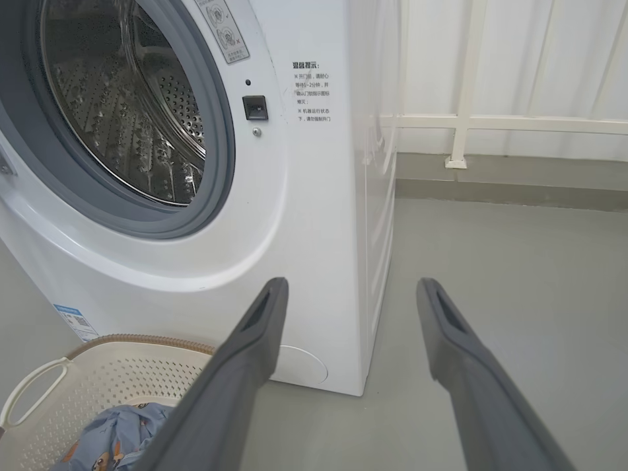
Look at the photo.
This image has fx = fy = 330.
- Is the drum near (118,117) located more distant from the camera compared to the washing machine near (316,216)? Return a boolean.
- true
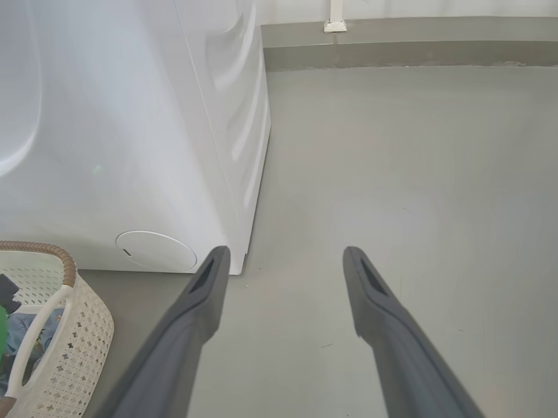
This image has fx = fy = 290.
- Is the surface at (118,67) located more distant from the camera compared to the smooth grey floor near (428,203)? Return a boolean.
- false
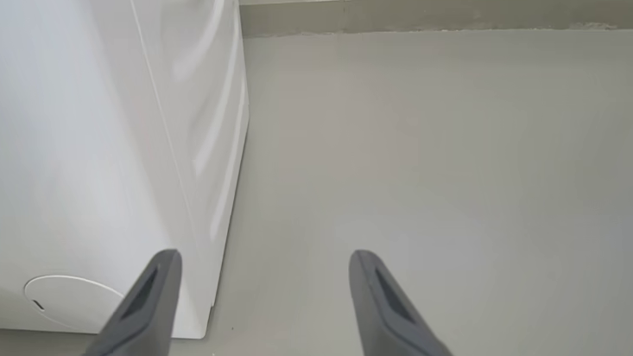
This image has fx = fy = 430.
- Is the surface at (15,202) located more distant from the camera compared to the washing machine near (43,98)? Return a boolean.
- true
